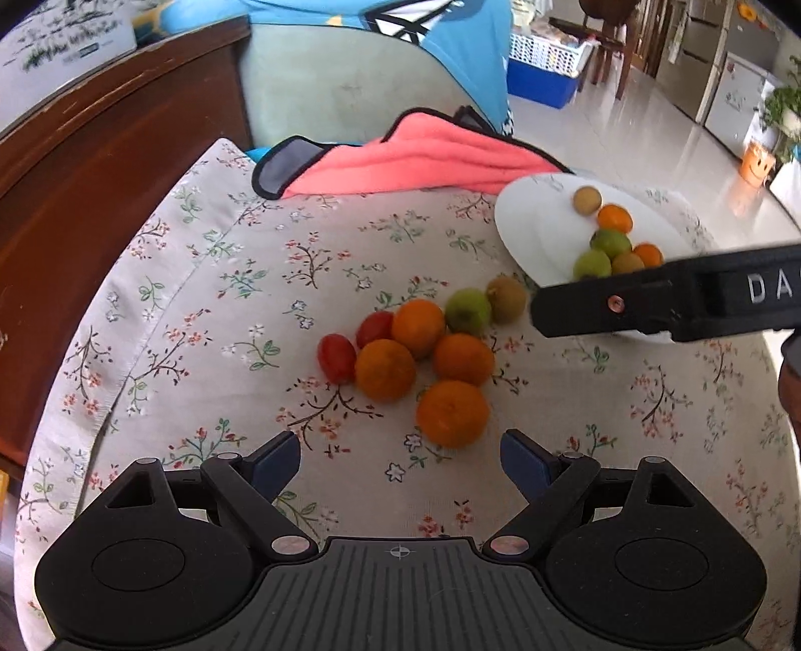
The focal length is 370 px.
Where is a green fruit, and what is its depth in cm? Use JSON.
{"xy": [468, 310], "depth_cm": 20.3}
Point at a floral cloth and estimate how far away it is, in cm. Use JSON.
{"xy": [226, 290], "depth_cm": 24.5}
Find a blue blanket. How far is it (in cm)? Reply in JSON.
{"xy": [465, 34], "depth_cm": 27.9}
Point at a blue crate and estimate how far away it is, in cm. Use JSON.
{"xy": [529, 82], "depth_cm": 133.5}
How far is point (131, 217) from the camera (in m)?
0.234
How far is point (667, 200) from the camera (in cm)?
34.4
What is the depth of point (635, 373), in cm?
20.4
